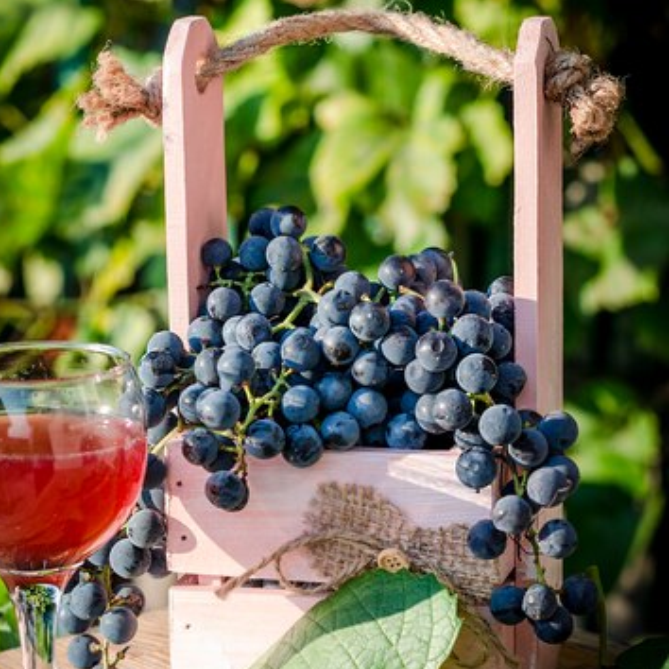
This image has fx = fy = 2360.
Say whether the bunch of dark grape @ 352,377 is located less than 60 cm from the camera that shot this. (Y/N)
N
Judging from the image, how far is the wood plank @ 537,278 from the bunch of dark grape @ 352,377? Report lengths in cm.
7.2 cm or so.
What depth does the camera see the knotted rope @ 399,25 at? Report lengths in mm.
It's 849 mm away.
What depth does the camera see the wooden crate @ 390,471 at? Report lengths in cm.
It's 79.8 cm away.
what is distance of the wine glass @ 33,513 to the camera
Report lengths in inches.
Somewhere near 29.9 in.
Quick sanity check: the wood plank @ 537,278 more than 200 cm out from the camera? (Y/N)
N
